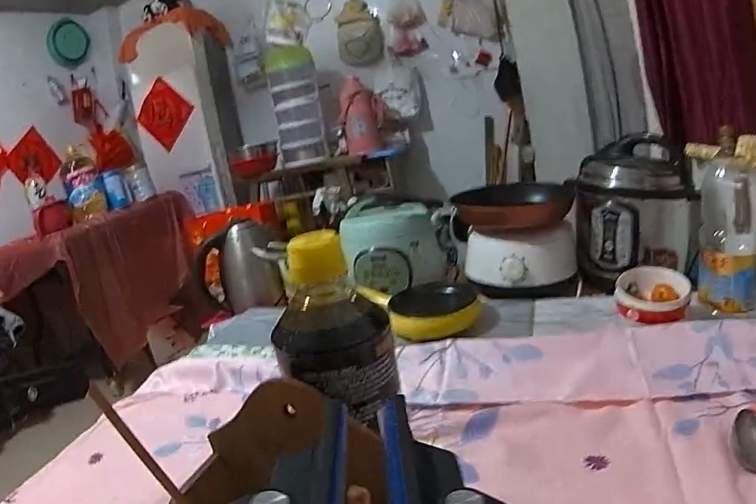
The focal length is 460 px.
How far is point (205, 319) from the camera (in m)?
2.30
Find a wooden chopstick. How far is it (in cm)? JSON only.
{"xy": [180, 501], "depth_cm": 25.0}
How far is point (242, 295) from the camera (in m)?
1.06
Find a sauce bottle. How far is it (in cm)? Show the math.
Position in the image: (330, 337)
Endpoints: (280, 366), (378, 306)
Span in pixels = √((378 - 280)² + (366 - 306)²) = 115 px
Physical span ≈ 6.8 cm
Depth = focal length · physical span / span in pixels = 460 · 6.8 / 115 = 27.2 cm
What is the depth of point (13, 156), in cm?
202.3
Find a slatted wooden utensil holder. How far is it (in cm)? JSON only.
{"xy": [280, 419], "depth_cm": 26.4}
